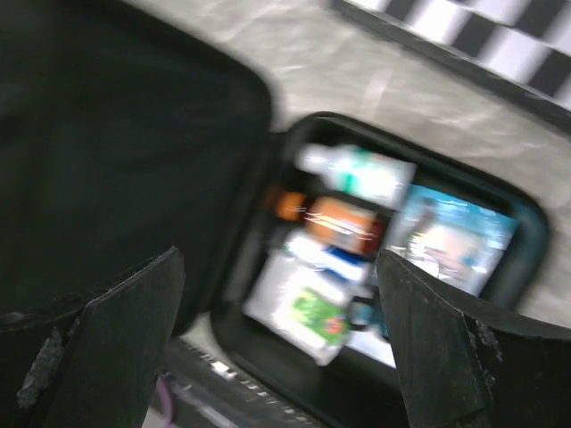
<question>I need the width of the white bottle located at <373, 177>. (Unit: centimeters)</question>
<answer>4.3cm</answer>
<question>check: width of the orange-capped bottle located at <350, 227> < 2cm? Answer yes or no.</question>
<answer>No</answer>
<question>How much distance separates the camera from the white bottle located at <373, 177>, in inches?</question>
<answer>12.9in</answer>
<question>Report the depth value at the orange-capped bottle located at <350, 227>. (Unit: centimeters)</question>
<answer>33.2cm</answer>
